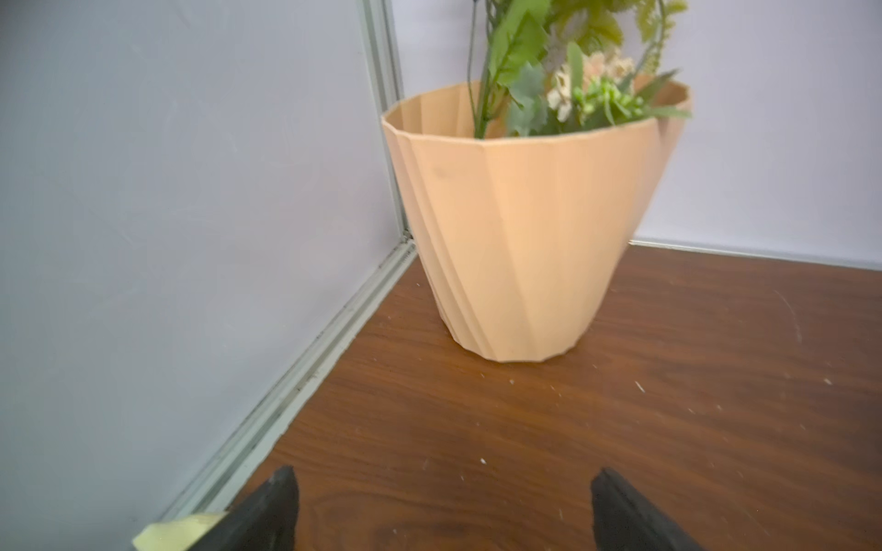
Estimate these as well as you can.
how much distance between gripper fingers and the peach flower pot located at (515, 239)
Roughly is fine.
5in
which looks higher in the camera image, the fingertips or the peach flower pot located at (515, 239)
the peach flower pot located at (515, 239)
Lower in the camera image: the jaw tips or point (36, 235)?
the jaw tips
